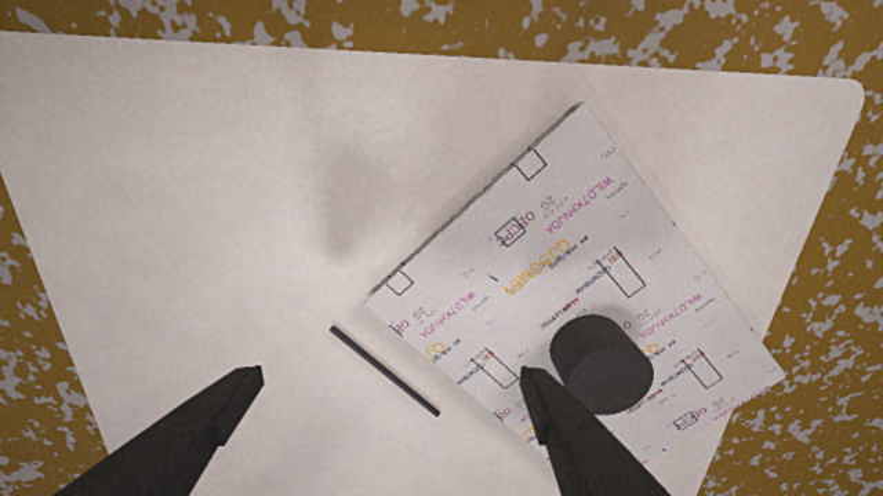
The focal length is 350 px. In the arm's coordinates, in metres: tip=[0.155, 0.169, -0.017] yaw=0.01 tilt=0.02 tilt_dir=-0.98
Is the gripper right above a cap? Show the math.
Cap: pixel (600, 364)
Where the gripper would land: (404, 291)
Error right in the image: about 0.081 m
Error up in the image: about -0.020 m
Image right, in the arm's axes = (cos(yaw), sin(yaw)) = (cos(0.01), sin(0.01)) = (1.000, 0.010)
Image up, in the arm's axes = (-sin(yaw), cos(yaw)) = (-0.010, 1.000)
Move = error right * image right + error up * image up = 0.081 * (1.000, 0.010) + (-0.020) * (-0.010, 1.000) = (0.081, -0.019) m
Target = tip + move = (0.155, 0.169) + (0.081, -0.019) = (0.236, 0.150) m
Length of the move = sqrt(0.081^2 + (-0.019)^2) = 0.083 m
Lined up (within 0.02 m)? 0.083 >= 0.02, so no
